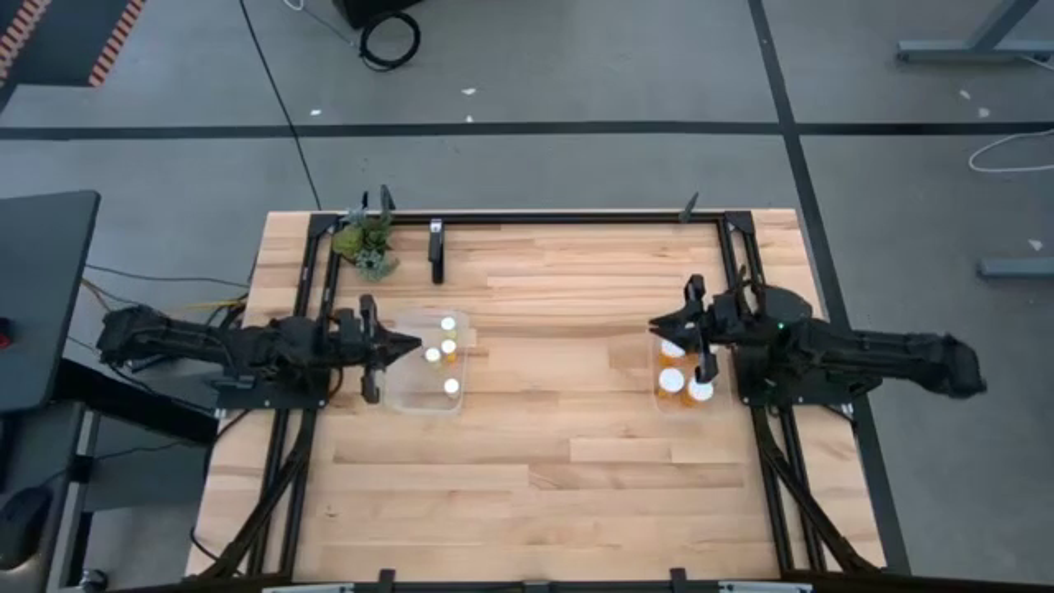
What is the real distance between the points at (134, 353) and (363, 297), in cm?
37.1
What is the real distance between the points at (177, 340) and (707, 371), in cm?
83.3
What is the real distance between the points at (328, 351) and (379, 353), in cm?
8.2
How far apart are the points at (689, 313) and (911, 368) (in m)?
0.368
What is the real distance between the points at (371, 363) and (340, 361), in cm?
5.3
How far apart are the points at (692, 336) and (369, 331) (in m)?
0.537
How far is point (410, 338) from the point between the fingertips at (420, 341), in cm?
1.8
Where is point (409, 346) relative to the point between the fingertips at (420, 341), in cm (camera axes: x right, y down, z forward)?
-1.7, 0.7, -1.4
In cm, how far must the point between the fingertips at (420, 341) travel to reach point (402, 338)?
3.1
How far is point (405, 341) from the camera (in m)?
0.896
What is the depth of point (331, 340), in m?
0.859
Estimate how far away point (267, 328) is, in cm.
78.6
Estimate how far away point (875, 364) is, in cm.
86.7
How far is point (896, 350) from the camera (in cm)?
81.2
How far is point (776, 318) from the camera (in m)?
0.785
